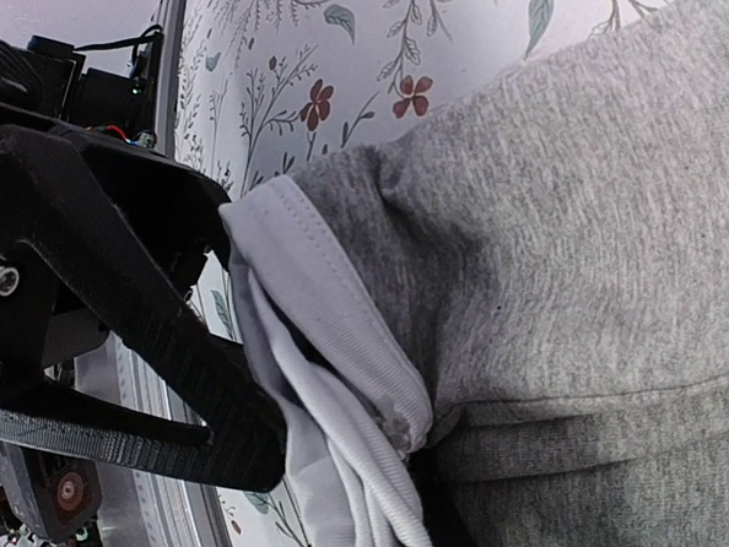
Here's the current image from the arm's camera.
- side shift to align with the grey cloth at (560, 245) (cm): right: 3.5
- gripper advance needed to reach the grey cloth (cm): 1.1
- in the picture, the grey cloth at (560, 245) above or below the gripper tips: above
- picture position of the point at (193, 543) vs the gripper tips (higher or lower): lower
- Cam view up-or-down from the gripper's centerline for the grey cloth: up
